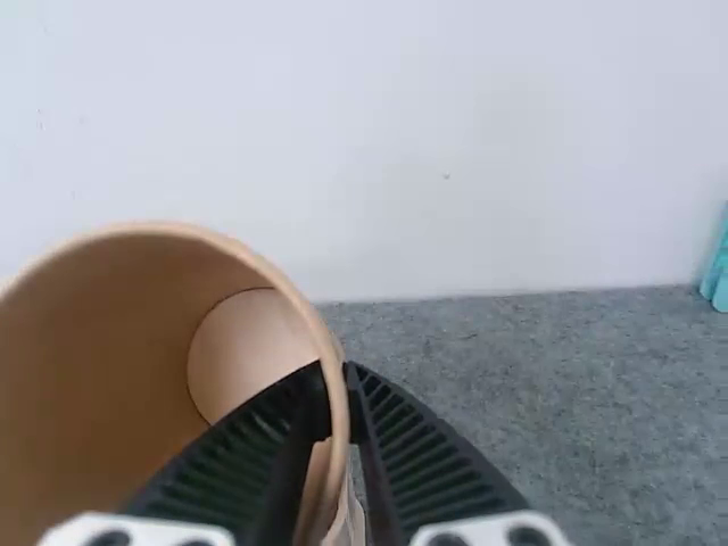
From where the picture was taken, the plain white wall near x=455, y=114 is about 13.7 in away.
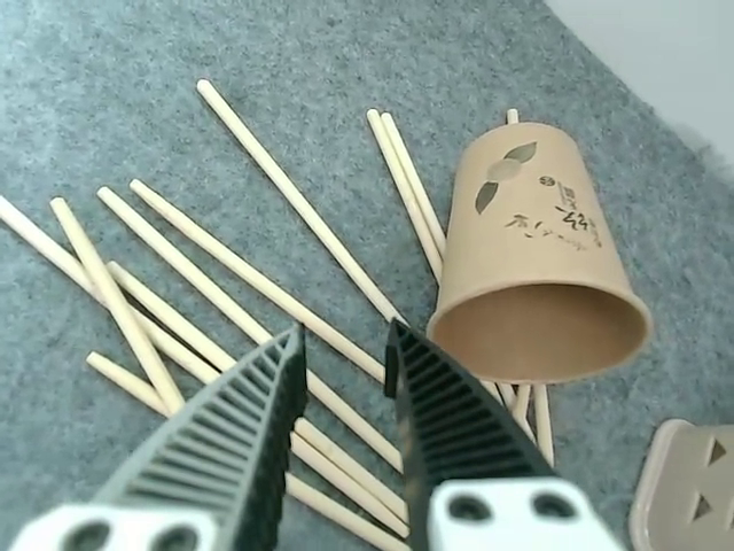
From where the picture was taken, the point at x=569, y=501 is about 3.0 in away.
